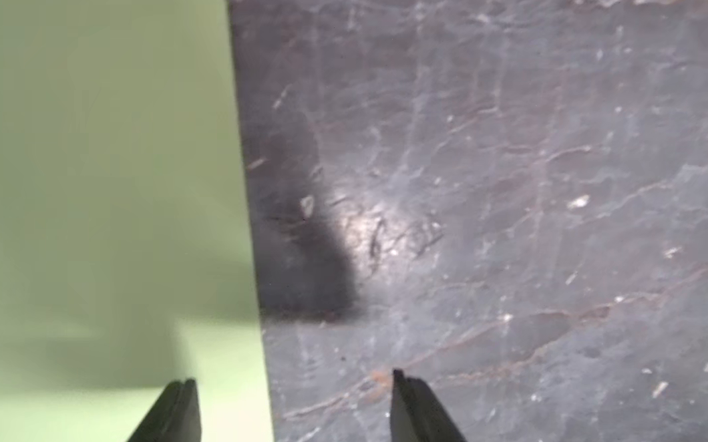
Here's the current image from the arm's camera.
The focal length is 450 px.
Please report the distance between the lens and the surface at [267, 39]. I need it in meters. No need to be exact. Answer in a sentence. Judging by eye, the surface at [267, 39] is 0.08m from the camera.
Find which of the surface at [91, 189] and the surface at [438, 236] lies farther from the camera. Answer in a sentence. Comparing how far the surface at [91, 189] and the surface at [438, 236] are from the camera, the farther is the surface at [438, 236].
Could you estimate how far the surface at [608, 372] is from the camera? I need it in meters. No need to be exact. Answer in a sentence. The distance between the lens and the surface at [608, 372] is 0.16m.
Depth estimate for the surface at [54, 227], please. I need it in meters. No need to be exact. Answer in a sentence. The surface at [54, 227] lies at roughly 0.08m from the camera.
